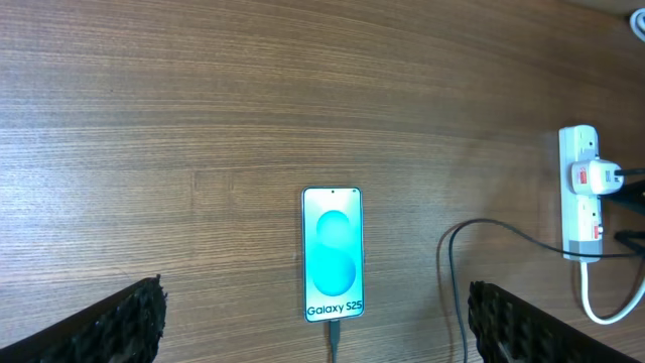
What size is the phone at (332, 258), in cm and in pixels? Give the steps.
Real size ≈ 14.6 cm
Opposite edges: (331, 186), (334, 318)
Apparent size = √((334 − 331)² + (318 − 186)²) = 132 px
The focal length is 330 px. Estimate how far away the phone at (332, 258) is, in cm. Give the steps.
Depth = focal length × real size / apparent size = 330 × 14.6 / 132 = 36.5 cm
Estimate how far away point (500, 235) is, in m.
0.458
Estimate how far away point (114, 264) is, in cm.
30.0
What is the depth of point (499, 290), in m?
0.086
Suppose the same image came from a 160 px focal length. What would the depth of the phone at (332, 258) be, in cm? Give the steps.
Depth = focal length × real size / apparent size = 160 × 14.6 / 132 = 17.7 cm
